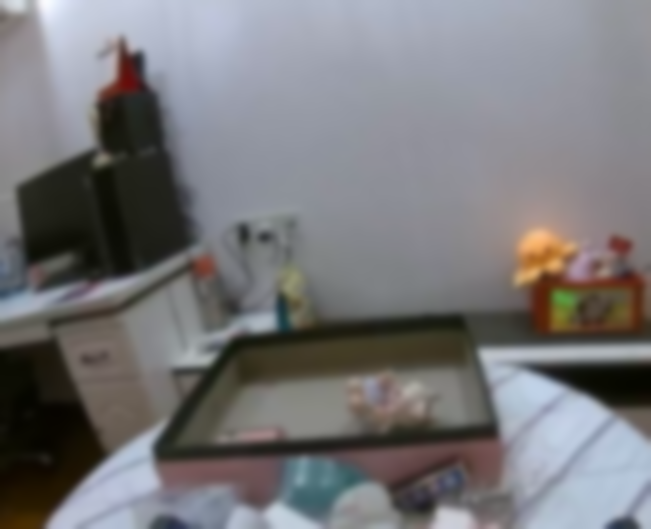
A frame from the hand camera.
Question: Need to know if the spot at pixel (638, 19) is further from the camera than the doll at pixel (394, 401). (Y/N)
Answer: Y

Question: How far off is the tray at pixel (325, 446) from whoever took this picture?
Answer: 33.1 cm

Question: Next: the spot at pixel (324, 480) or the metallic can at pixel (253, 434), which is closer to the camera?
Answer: the spot at pixel (324, 480)

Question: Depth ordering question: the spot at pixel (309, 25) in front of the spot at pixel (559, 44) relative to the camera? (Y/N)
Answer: N

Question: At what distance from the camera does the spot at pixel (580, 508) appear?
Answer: 27.1 cm

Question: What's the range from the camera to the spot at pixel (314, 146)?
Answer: 154.7 cm

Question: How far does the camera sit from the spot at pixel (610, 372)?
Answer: 109.1 cm

